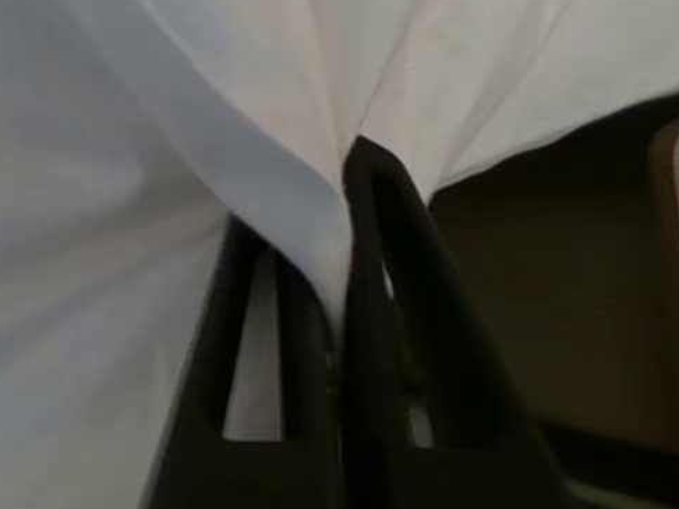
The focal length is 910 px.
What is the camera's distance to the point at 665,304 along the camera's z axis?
2.209 ft

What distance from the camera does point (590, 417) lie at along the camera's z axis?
896 millimetres

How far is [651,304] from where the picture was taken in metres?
0.77

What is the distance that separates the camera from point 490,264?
2.998 ft

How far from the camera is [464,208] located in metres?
0.93

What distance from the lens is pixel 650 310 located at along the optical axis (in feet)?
2.56

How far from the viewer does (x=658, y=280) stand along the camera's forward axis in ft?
2.20

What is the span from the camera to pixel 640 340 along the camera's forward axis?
807mm
